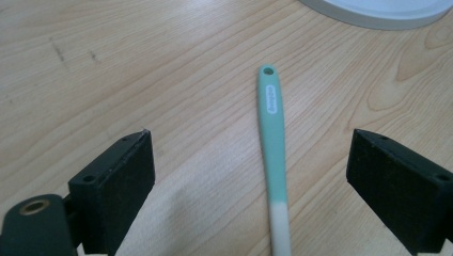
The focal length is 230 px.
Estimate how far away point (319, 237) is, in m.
0.136
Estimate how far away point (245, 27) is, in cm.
21.0
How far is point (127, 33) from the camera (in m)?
0.199
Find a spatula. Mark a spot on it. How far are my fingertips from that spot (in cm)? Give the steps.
Where the fingertips would meet: pixel (246, 143), depth ≈ 11.4 cm
Spatula: pixel (274, 139), depth ≈ 15.5 cm
Ahead = object depth - fingertip depth = 15.5 - 11.4 = 4.1 cm
Right of the fingertips ≈ 2.2 cm
Down from the fingertips ≈ 0.0 cm
Straight-line distance = √(ahead² + right² + down²) = √(4.1² + 2.2² + 0.0²) = 4.7 cm
